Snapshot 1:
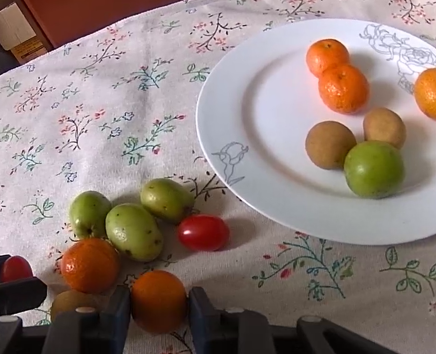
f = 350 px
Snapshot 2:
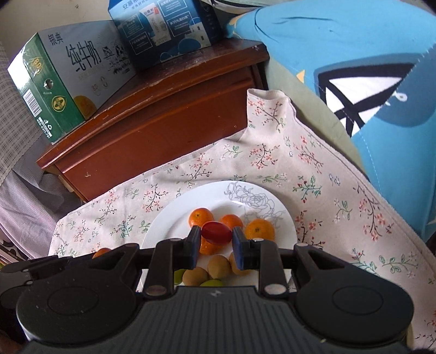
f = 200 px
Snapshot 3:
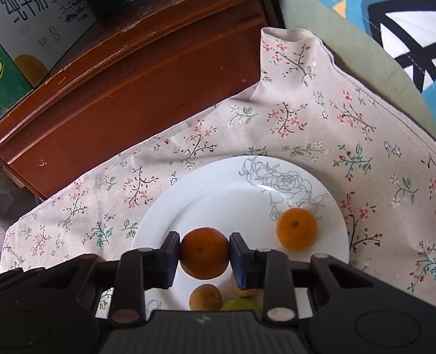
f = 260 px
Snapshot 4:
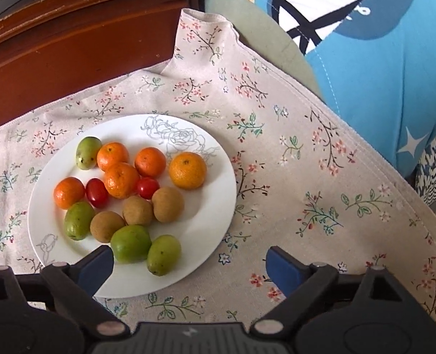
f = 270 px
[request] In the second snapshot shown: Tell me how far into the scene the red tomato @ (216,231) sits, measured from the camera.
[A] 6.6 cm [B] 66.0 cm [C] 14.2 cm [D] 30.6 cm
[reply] C
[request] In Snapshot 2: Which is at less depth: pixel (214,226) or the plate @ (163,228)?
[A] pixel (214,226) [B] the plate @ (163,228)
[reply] A
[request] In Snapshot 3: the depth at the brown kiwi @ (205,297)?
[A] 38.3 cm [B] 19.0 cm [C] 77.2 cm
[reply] B
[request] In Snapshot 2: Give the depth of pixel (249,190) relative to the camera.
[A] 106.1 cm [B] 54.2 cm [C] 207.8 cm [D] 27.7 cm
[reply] D
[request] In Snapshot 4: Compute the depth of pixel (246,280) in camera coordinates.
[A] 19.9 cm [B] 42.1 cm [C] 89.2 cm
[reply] A
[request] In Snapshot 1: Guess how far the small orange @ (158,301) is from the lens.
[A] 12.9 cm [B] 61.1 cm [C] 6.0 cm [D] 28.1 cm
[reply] A
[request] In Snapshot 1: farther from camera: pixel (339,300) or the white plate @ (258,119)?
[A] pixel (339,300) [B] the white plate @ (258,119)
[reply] B
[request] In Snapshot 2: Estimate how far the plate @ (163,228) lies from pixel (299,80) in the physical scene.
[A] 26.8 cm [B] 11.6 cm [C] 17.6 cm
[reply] A
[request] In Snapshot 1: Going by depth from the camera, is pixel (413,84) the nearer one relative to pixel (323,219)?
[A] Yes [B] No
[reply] B
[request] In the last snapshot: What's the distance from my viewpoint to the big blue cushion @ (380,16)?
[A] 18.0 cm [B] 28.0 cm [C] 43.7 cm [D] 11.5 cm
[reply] D
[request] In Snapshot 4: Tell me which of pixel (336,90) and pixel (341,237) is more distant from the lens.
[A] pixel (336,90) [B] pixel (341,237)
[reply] B
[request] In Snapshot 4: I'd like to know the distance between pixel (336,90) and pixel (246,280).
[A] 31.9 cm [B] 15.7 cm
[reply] B
